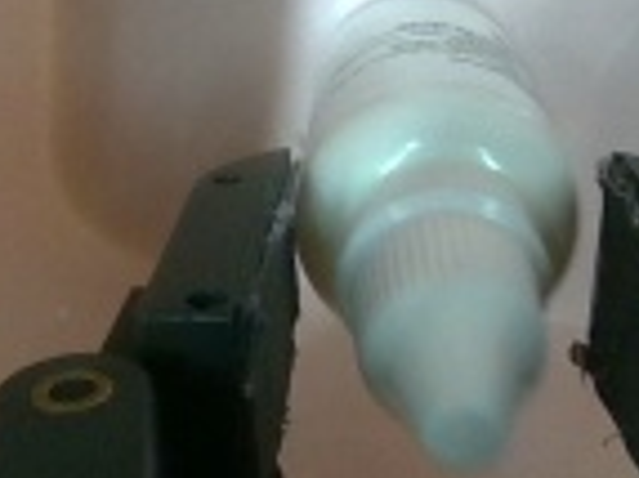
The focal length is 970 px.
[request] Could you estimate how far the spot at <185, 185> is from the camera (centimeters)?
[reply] 15.8 centimeters
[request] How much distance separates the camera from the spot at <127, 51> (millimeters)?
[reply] 148 millimeters
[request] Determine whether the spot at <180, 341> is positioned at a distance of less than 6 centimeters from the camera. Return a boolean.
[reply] False
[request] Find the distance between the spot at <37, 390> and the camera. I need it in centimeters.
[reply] 7.3 centimeters
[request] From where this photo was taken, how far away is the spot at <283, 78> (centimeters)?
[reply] 14.8 centimeters
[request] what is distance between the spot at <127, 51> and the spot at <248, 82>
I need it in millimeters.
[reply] 19 millimeters
